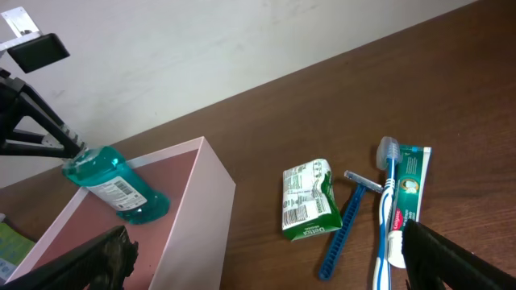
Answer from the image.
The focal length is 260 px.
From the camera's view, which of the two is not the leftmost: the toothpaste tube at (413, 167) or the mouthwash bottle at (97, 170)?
The toothpaste tube.
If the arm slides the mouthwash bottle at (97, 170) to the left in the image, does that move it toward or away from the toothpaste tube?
Away from.
